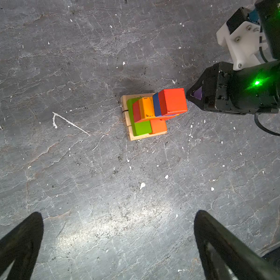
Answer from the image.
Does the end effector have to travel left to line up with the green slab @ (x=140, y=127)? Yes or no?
no

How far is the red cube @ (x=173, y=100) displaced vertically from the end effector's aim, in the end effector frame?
1.2 inches up in the tool frame.

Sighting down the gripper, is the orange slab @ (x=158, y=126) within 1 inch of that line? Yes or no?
no

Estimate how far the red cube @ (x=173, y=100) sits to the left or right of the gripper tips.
2.8 inches to the right to line up with the red cube @ (x=173, y=100).

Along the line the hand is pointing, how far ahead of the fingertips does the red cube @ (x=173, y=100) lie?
Roughly 5.3 inches.

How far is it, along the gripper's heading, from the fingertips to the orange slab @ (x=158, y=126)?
It's 7.4 inches.

